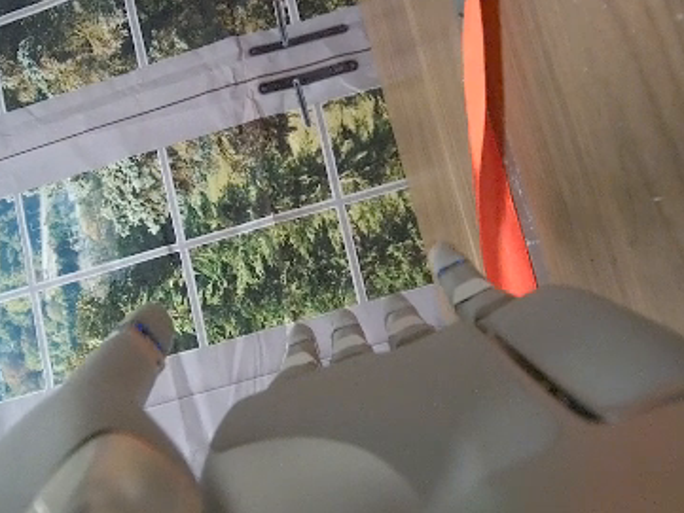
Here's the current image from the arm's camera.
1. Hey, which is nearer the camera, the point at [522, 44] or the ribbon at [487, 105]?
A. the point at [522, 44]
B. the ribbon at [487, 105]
A
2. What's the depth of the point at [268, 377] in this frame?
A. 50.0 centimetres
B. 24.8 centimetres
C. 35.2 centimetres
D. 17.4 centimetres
A
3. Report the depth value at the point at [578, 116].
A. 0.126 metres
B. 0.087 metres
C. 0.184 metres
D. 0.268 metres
C
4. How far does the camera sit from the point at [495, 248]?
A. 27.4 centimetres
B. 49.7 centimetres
A
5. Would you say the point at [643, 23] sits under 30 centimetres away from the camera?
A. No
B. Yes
B
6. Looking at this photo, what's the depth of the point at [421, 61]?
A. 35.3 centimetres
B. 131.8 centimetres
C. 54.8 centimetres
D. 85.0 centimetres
A
